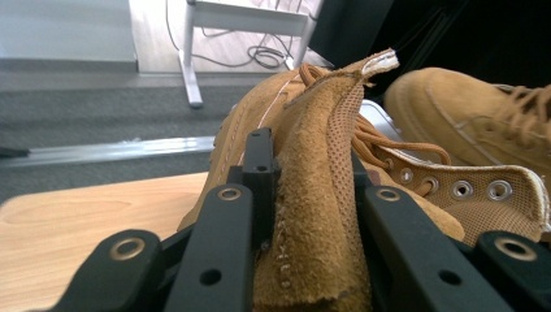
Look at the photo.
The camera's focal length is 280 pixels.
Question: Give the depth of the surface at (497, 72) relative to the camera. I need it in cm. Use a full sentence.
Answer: Seen from the camera, the surface at (497, 72) lies at a depth of 119.7 cm.

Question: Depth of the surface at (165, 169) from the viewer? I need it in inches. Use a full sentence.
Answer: The surface at (165, 169) sits 47.2 in from the camera.

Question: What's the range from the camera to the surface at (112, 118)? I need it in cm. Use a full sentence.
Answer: The estimated depth of the surface at (112, 118) from the camera is 129.1 cm.

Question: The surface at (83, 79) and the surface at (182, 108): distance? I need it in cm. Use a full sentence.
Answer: In the real scene, the surface at (83, 79) and the surface at (182, 108) are separated by 49.5 cm, point to point.

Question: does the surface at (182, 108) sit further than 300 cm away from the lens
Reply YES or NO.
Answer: NO

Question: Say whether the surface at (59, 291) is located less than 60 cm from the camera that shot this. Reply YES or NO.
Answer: YES

